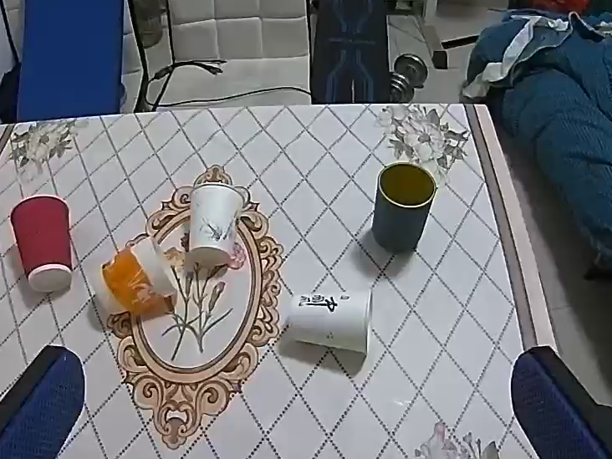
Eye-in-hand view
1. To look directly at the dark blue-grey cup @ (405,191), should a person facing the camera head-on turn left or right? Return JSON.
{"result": "left"}
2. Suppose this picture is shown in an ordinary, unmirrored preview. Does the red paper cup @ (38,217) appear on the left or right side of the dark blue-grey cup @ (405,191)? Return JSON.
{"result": "left"}
